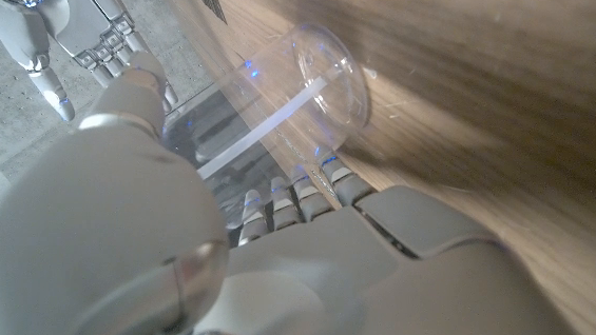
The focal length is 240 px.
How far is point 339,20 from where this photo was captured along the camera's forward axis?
11.3 cm

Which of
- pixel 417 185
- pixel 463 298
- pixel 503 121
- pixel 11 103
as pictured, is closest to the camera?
pixel 463 298

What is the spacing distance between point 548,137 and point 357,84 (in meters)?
0.067

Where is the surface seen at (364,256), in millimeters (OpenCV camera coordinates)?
(17, 21, 62)

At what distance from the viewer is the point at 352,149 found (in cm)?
18.1

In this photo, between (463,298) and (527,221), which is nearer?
(463,298)

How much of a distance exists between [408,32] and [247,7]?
0.158 m

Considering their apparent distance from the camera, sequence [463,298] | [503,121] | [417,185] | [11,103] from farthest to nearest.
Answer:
[11,103], [417,185], [503,121], [463,298]

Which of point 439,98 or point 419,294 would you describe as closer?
point 419,294

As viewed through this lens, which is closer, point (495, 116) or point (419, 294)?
point (419, 294)

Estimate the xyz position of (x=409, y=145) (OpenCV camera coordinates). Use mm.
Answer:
(55, -10, 122)

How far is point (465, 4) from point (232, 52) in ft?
1.065

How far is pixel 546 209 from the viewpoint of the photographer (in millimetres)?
83

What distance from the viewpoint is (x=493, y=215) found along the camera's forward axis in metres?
0.103

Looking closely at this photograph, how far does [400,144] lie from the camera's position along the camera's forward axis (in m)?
0.128

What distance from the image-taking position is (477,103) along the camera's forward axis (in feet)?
0.267

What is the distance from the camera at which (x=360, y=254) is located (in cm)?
6.2

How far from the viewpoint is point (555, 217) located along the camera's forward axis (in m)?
0.082

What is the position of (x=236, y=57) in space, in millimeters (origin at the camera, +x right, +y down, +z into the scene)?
(-89, -146, 336)

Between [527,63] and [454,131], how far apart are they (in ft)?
0.106

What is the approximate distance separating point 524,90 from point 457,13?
0.086 ft

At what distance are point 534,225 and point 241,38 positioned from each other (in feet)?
0.893

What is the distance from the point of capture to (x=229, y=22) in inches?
10.36
